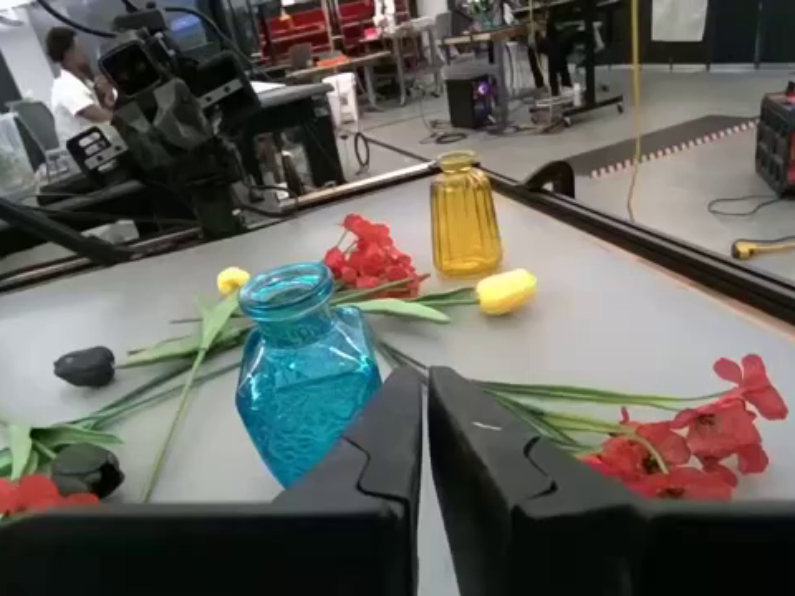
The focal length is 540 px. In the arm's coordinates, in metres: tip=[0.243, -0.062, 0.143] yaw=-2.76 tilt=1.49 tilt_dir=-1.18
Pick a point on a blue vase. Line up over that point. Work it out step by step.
Blue vase: pixel (302, 374)
Spot straight below the gripper: below the image
Offset right in the image: about -0.056 m
Offset up in the image: about 0.118 m
Image right, in the arm's axes = (cos(yaw), sin(yaw)) = (cos(-2.76), sin(-2.76)) = (-0.928, -0.372)
Image up, in the arm's axes = (-sin(yaw), cos(yaw)) = (0.372, -0.928)
Move = offset right * image right + offset up * image up = -0.056 * (-0.928, -0.372) + 0.118 * (0.372, -0.928) = (0.096, -0.089) m
Goal = tip + move = (0.243, -0.062) + (0.096, -0.089) = (0.339, -0.151) m
Distance to move = sqrt(0.096^2 + (-0.089)^2) = 0.131 m
Lined up before the move (within 0.02 m)? 0.131 >= 0.02, so no
